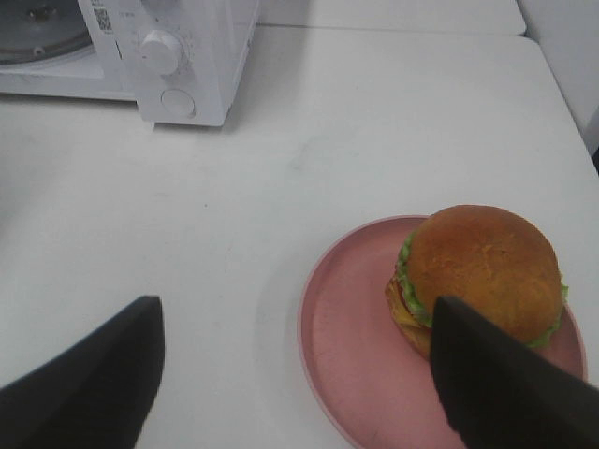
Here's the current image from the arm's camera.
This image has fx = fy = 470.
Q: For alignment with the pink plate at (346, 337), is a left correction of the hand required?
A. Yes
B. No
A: B.
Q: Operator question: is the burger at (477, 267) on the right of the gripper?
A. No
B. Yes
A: B.
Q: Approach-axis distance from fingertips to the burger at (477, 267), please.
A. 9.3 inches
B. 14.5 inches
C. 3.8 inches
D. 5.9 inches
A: D.
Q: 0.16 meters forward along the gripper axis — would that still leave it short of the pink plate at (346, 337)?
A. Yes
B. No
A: A.
